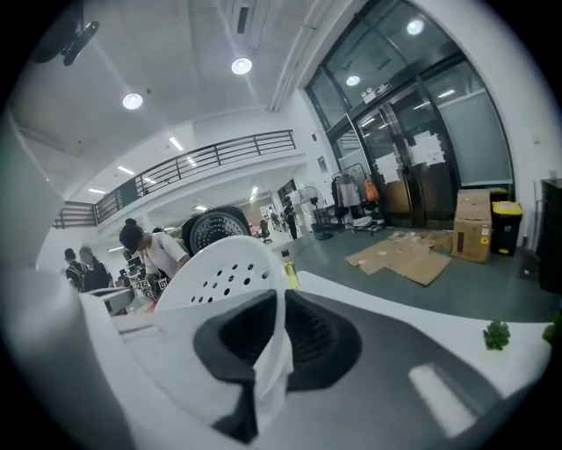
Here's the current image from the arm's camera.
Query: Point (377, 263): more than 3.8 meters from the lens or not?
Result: No.
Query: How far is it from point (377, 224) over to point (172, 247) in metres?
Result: 3.44 meters.
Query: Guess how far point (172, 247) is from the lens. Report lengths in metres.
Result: 0.91 meters.
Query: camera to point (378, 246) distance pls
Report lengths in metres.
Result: 1.99 meters.
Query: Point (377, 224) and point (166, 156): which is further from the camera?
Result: Point (166, 156).
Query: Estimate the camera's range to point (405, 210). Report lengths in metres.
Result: 2.07 meters.
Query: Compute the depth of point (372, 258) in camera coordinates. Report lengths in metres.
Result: 1.76 meters.
